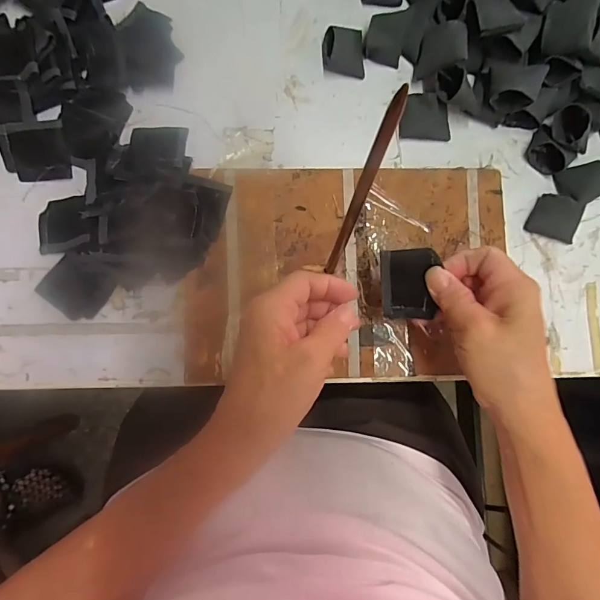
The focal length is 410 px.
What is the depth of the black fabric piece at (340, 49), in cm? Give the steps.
Endpoints: (343, 27), (343, 75)
True size: about 4.3 cm
Size in the image = 75 - 27 = 48 px
Distance = focal length * true size / size in the image = 410 * 4.3 / 48 = 36.7 cm
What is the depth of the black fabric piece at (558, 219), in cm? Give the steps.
Endpoints: (531, 210), (578, 226)
True size: about 4.3 cm
Size in the image = sqrt((578 - 531)^2 + (226 - 210)^2) = 50 px
Distance = focal length * true size / size in the image = 410 * 4.3 / 50 = 35.3 cm
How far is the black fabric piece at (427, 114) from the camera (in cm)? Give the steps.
Endpoints: (398, 127), (449, 127)
True size: about 4.5 cm
Size in the image = 449 - 398 = 51 px
Distance = focal length * true size / size in the image = 410 * 4.5 / 51 = 36.2 cm
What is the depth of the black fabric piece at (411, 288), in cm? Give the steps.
Endpoints: (411, 248), (411, 319)
True size: about 5.0 cm
Size in the image = 319 - 248 = 71 px
Distance = focal length * true size / size in the image = 410 * 5.0 / 71 = 28.9 cm
